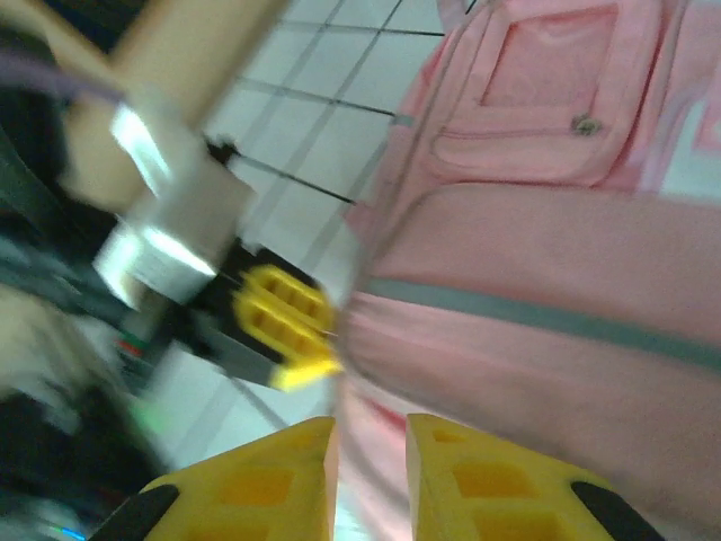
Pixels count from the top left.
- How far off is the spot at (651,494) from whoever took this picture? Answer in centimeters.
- 15.2 cm.
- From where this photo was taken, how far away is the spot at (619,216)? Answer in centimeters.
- 21.0 cm.
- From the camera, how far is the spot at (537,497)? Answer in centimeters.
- 6.0 cm.
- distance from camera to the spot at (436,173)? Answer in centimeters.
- 28.4 cm.
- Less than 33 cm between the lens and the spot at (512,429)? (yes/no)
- Yes.
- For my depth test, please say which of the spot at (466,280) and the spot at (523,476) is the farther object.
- The spot at (466,280).
